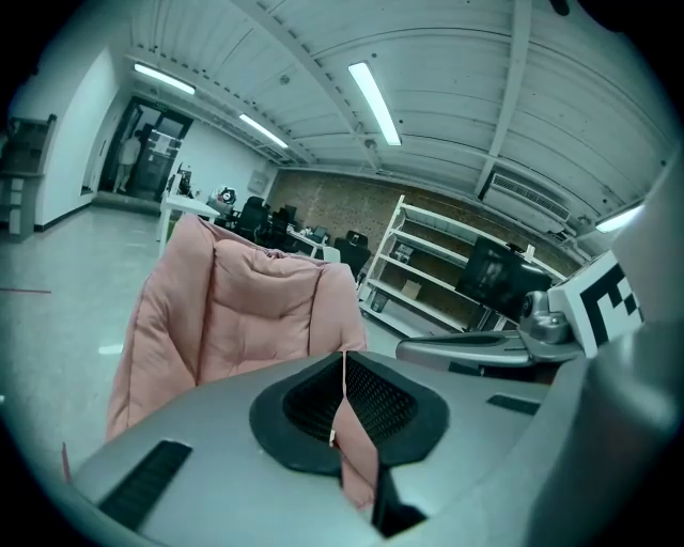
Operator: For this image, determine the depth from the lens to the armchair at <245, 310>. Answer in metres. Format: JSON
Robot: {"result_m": 0.44}
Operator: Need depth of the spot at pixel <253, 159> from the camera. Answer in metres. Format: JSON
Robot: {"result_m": 3.88}
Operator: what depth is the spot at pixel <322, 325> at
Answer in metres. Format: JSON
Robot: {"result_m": 0.54}
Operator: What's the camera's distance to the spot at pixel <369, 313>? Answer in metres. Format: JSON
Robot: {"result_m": 2.69}
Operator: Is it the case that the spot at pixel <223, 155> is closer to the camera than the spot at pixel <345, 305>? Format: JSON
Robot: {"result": false}
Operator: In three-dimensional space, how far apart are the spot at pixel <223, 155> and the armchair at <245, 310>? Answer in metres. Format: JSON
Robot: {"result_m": 5.11}
